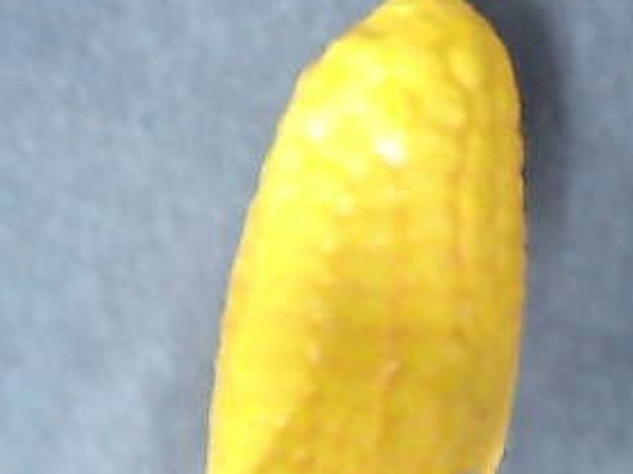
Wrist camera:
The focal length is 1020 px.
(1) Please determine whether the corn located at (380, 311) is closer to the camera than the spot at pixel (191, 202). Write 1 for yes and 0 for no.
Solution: 1
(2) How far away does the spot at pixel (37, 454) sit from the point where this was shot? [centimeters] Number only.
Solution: 16.2
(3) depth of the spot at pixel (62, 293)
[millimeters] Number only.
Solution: 159
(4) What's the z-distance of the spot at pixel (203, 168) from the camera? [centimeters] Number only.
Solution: 15.4
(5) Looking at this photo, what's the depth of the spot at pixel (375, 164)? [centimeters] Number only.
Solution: 11.7
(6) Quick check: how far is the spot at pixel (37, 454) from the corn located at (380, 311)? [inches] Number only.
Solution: 2.9
